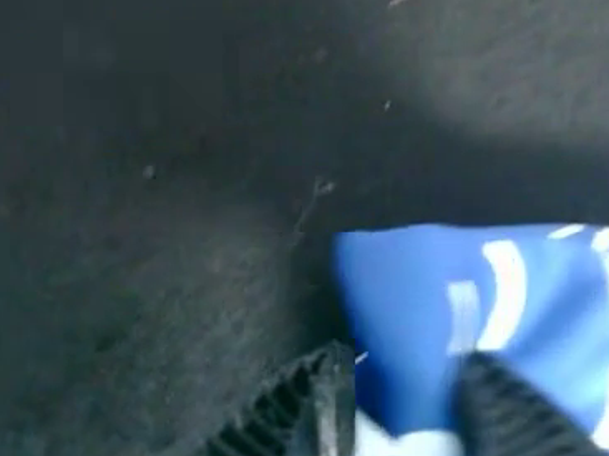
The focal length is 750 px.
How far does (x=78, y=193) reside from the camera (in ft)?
0.525

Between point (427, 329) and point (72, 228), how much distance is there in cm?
7.7

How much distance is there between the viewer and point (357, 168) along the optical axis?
0.515 ft

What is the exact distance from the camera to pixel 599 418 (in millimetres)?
126

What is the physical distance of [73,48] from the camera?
0.158 meters

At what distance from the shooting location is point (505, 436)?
10.3cm

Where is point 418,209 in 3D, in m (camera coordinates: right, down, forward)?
(0.024, -0.004, 0.157)

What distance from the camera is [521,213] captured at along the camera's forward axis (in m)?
0.156

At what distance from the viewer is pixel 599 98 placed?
154 mm

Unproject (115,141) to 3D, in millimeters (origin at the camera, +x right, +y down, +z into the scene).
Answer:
(-38, -17, 159)

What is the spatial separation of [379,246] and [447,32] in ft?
0.168

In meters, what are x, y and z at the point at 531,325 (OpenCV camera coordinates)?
(0.040, 0.017, 0.128)

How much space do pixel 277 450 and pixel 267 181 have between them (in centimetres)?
6.7

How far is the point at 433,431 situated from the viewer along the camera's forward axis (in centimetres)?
12.8

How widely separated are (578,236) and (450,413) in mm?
40

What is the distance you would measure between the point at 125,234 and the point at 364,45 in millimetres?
63

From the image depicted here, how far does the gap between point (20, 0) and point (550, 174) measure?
0.112 metres

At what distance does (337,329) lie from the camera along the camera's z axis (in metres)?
0.159
